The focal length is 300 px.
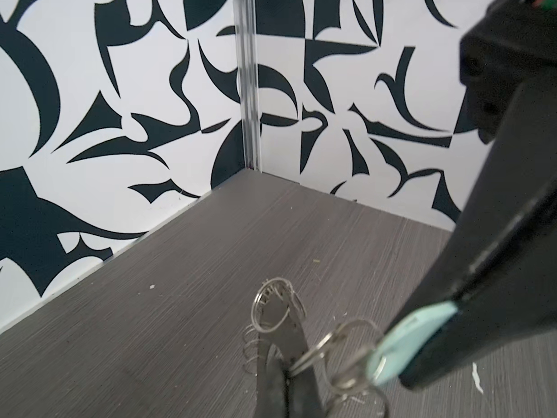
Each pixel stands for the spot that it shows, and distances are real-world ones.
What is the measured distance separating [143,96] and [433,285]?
23.08 inches

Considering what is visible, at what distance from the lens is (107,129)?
50.8 centimetres

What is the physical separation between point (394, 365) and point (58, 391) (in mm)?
429

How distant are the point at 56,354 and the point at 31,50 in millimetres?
367

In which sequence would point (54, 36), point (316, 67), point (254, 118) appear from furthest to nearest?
point (254, 118)
point (316, 67)
point (54, 36)

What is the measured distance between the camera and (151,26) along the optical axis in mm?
523

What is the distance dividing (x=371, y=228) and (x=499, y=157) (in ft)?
1.779

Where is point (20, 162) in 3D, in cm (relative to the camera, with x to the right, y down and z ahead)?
(-35.2, -6.0, 42.2)

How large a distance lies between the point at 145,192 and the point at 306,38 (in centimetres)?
44.6

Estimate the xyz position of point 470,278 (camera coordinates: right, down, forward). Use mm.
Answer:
(46, 15, 72)

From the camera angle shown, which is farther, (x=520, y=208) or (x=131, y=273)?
(x=131, y=273)

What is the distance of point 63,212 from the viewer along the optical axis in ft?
1.585

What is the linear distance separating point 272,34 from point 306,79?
11.9cm

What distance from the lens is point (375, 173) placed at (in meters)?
0.692

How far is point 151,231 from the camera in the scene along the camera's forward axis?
61.4 cm

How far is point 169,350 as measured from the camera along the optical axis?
0.394 meters

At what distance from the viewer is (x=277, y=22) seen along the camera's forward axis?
0.656 m

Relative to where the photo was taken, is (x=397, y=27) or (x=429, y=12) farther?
(x=397, y=27)

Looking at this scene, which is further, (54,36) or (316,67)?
(316,67)

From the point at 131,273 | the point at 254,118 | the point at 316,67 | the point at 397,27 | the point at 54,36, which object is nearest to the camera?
the point at 54,36

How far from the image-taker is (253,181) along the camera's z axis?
2.480ft

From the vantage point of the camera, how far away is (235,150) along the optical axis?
80.3cm

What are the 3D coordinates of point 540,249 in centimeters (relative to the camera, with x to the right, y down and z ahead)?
(5.6, 0.8, 6.4)
